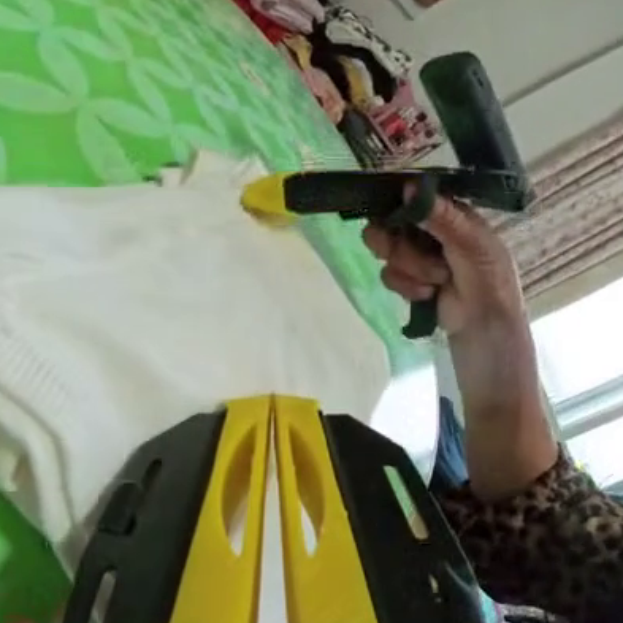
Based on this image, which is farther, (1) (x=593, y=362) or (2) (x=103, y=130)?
(1) (x=593, y=362)

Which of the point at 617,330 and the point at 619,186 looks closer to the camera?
the point at 619,186

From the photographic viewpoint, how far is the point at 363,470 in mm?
94

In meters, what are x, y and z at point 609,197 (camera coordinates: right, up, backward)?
(1.369, 0.578, -1.816)

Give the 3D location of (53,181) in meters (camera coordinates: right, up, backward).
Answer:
(-0.115, 0.065, -0.181)

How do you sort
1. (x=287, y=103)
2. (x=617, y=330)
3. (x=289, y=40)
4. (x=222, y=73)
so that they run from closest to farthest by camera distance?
(x=222, y=73)
(x=287, y=103)
(x=289, y=40)
(x=617, y=330)

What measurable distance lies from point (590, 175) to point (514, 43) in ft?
2.528

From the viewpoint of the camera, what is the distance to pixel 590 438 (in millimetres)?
2578

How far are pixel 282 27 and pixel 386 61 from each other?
47.9cm

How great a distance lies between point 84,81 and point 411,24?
2398 mm

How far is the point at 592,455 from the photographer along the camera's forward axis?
8.483ft

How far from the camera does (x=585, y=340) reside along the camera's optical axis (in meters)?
2.525

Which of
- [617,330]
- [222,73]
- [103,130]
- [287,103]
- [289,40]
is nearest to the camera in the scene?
[103,130]

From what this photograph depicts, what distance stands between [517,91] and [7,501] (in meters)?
2.519

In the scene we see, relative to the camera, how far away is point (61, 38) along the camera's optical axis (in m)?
0.246

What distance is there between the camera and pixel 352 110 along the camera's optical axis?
1.941m

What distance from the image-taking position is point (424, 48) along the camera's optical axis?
2.123 meters

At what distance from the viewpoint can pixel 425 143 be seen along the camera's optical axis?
2.207 m

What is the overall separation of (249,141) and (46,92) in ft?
0.813

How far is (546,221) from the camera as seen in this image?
6.279 ft

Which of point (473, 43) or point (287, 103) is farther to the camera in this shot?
point (473, 43)

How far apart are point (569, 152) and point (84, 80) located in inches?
85.56

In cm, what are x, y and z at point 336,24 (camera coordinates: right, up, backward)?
(13.7, 122.6, -172.7)
